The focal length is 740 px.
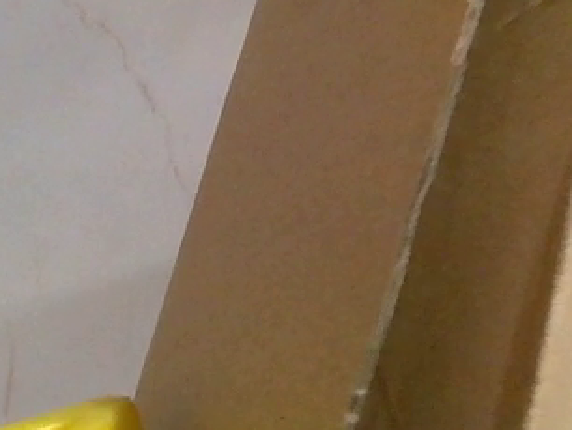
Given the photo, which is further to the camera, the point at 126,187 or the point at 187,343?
the point at 126,187

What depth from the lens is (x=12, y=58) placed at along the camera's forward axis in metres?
0.37

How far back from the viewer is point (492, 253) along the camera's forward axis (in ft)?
0.33

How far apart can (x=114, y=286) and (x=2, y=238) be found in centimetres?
6.8

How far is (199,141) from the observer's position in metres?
0.31

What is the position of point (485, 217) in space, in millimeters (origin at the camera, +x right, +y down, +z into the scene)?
(28, 0, 100)

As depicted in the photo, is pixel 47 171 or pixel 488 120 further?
pixel 47 171

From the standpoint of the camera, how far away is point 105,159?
329 mm

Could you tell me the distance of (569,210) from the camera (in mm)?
96

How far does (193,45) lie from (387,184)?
9.78 inches

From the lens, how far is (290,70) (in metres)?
0.10

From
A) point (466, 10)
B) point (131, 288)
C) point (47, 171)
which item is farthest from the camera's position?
point (47, 171)

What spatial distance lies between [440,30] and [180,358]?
56 millimetres

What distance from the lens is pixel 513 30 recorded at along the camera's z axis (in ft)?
0.33

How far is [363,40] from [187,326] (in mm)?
46

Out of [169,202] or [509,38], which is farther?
[169,202]

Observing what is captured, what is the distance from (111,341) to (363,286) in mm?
238

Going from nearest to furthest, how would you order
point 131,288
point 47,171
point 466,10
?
point 466,10 < point 131,288 < point 47,171

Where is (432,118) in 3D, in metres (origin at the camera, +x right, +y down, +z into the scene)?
(0.018, -0.012, 0.086)

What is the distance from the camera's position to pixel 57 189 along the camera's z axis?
1.110 ft

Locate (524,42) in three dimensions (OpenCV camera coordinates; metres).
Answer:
(0.034, -0.025, 0.101)

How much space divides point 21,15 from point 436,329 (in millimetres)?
332

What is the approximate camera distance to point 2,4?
0.38 m
